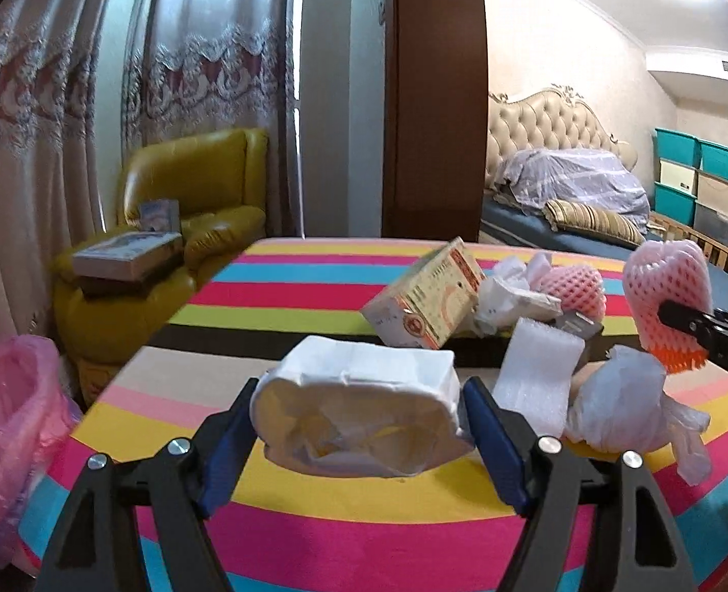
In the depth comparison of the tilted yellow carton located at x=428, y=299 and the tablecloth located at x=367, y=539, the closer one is the tablecloth.
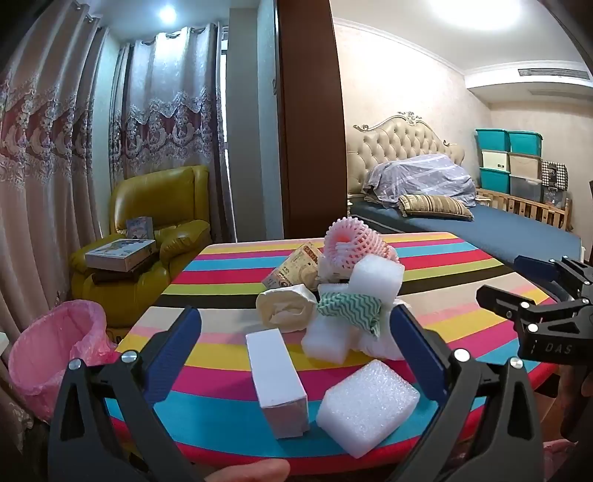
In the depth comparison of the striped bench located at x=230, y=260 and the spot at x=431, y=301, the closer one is the spot at x=431, y=301.
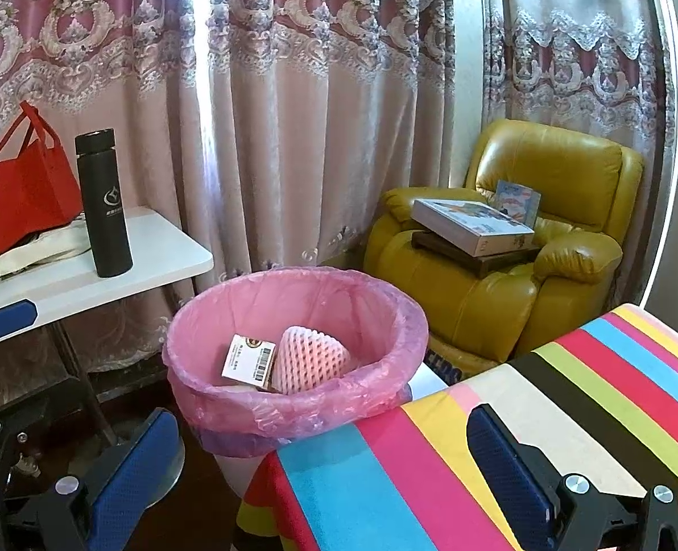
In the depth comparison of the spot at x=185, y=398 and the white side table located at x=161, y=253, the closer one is the spot at x=185, y=398.
